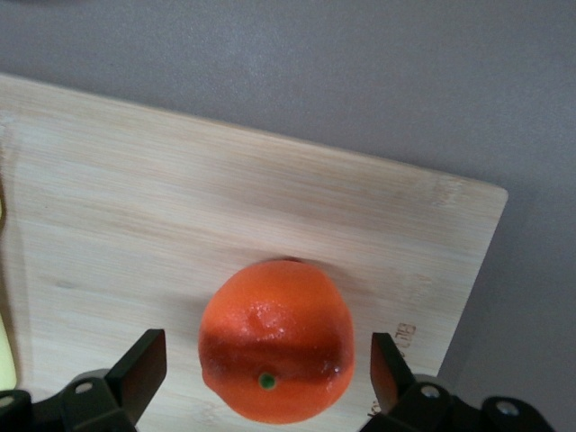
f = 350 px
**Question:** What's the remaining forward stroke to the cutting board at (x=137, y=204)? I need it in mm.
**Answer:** 27 millimeters

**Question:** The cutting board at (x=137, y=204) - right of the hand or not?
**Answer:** no

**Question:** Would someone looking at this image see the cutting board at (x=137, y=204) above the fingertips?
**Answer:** yes

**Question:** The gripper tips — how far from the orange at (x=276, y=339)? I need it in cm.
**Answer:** 2.5 centimeters

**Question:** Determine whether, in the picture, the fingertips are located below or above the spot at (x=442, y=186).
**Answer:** below

